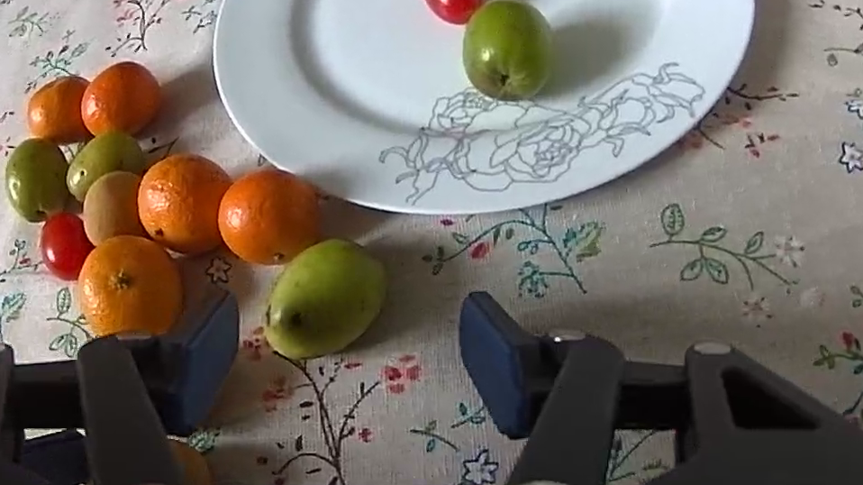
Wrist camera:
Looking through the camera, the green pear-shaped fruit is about 17.1 centimeters away.
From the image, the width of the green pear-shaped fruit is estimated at 3.7 centimeters.
